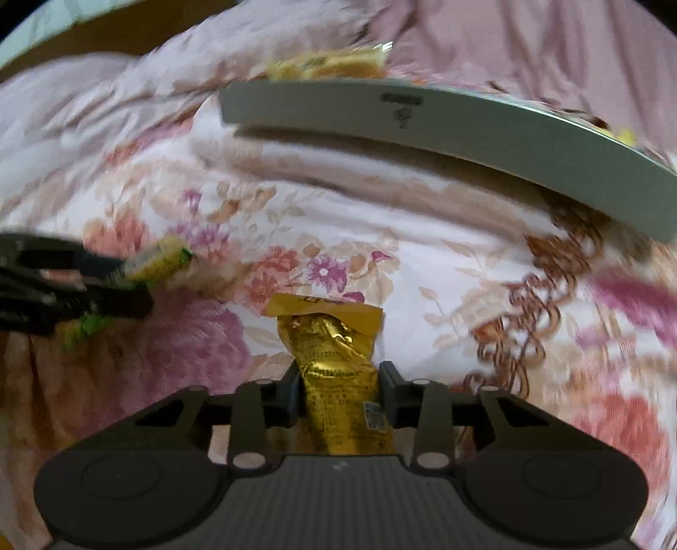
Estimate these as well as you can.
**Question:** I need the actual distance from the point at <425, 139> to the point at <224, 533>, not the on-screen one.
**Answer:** 18.2 centimetres

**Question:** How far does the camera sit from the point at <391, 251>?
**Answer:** 22.0 centimetres

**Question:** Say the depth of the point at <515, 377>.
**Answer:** 14.4 centimetres

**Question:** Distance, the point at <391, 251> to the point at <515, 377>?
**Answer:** 12.0 centimetres

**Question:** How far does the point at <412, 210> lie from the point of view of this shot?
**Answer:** 22.0 centimetres

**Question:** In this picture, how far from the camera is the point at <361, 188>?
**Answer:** 22.6 centimetres

